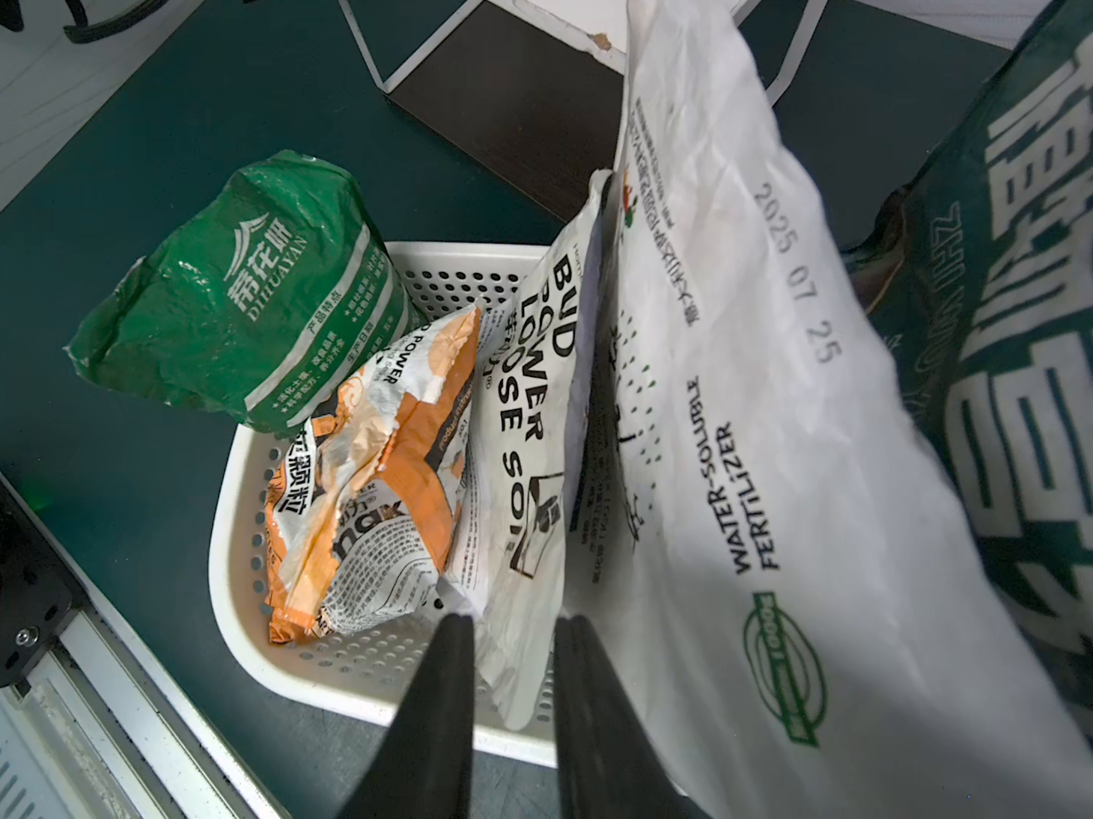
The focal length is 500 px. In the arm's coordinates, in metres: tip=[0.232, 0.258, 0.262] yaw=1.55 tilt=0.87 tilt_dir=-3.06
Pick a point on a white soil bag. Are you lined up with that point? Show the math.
White soil bag: pixel (525, 405)
Spot straight below the gripper: (531, 626)
Offset right in the image ≈ 0.000 m
Offset up in the image ≈ 0.071 m
Image right, in the arm's axes = (cos(yaw), sin(yaw)) = (cos(1.55), sin(1.55)) = (0.021, 1.000)
Image up, in the arm's axes = (-sin(yaw), cos(yaw)) = (-1.000, 0.021)
Move = offset right * image right + offset up * image up = 0.000 * (0.021, 1.000) + 0.071 * (-1.000, 0.021) = (-0.071, 0.001) m
Target = tip + move = (0.232, 0.258) + (-0.071, 0.001) = (0.161, 0.259) m
Length of the move = sqrt((-0.071)^2 + 0.001^2) = 0.071 m
Lined up (within 0.02 m)? 0.071 >= 0.02, so no
